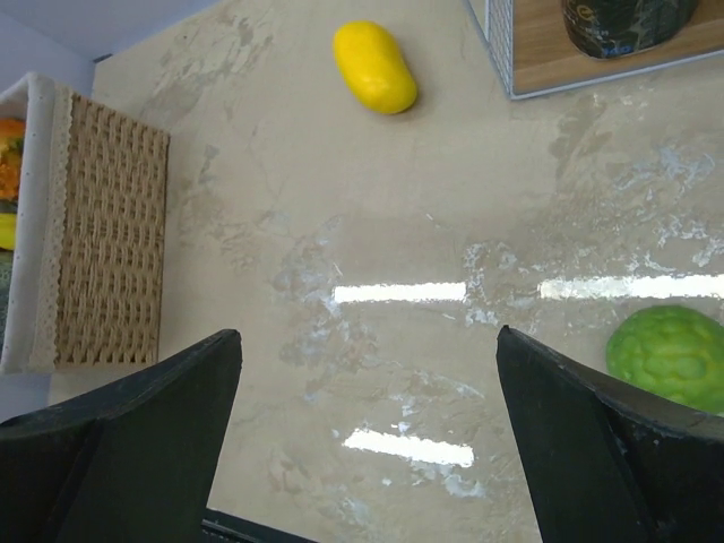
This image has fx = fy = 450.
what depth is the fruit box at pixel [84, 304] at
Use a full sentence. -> In camera coordinates, the fruit box at pixel [84, 304] has a depth of 52.7 cm.
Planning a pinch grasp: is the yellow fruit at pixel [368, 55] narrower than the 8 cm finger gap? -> Yes.
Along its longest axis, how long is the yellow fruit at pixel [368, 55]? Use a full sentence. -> Tip to tip, the yellow fruit at pixel [368, 55] measures about 10.7 cm.
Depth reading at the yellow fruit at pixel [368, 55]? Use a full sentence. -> Along the camera's viewing axis, the yellow fruit at pixel [368, 55] is 43.5 cm out.
